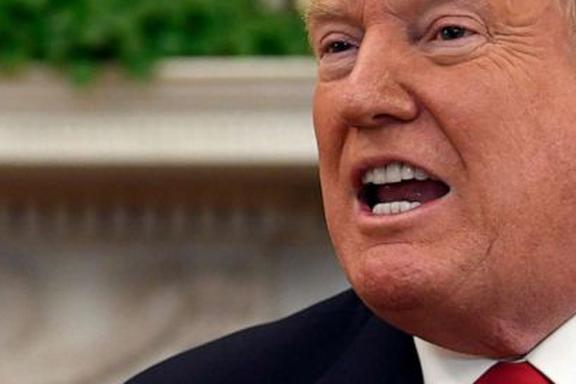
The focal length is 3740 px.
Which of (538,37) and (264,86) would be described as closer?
(538,37)

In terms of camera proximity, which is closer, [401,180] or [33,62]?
[401,180]

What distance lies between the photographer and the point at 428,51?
80.2 inches

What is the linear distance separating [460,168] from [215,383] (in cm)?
36

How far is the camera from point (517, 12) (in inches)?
79.9

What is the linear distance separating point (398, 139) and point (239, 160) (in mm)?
3469

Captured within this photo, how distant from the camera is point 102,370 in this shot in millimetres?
6172

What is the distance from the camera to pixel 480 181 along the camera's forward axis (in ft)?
6.63

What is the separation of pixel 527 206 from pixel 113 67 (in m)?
3.45

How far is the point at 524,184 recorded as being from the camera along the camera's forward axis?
2034 mm

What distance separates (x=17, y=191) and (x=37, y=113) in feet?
1.95

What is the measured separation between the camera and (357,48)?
2097 mm

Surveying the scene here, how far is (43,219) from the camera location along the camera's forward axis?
6.18 metres

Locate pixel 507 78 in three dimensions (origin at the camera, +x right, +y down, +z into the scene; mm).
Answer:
(118, -61, 2014)

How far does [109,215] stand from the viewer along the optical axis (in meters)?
6.16

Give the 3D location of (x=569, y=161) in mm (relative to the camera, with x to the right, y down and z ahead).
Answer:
(154, -17, 2058)

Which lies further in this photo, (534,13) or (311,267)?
(311,267)

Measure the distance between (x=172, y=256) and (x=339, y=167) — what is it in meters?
4.11

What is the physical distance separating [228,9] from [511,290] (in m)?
3.58

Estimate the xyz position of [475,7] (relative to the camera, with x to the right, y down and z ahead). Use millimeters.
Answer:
(101, -99, 2017)

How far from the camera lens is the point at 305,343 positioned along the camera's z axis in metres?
2.38
